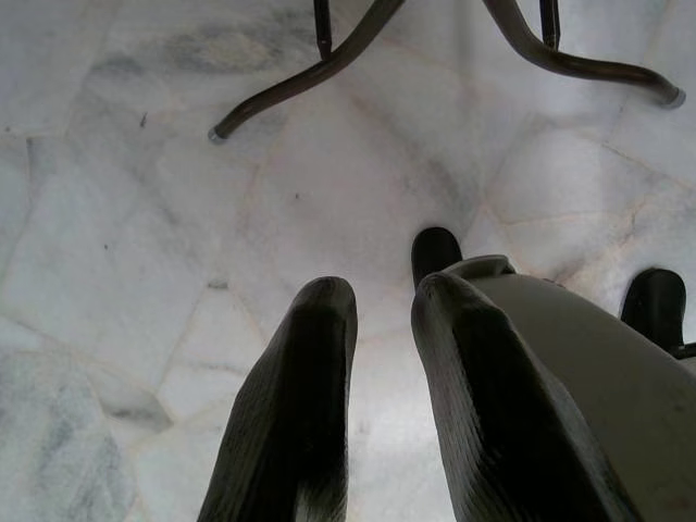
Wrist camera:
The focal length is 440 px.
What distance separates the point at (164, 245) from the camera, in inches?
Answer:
27.5 in
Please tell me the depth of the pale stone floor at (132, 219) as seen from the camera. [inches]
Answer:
27.8 in
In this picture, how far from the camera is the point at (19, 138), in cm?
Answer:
73.8 cm
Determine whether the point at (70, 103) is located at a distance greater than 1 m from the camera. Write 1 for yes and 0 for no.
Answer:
0
